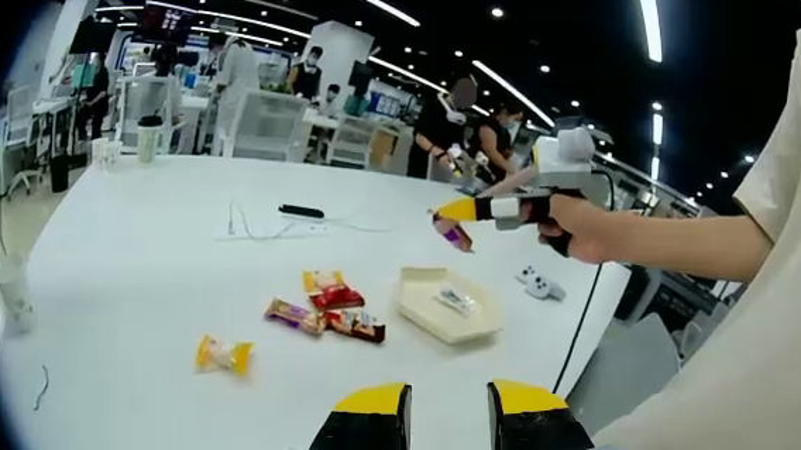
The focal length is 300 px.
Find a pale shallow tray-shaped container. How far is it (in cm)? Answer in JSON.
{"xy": [419, 284], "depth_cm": 58.3}
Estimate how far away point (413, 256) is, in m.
0.71
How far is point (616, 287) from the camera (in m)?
1.16
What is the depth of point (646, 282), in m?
2.75
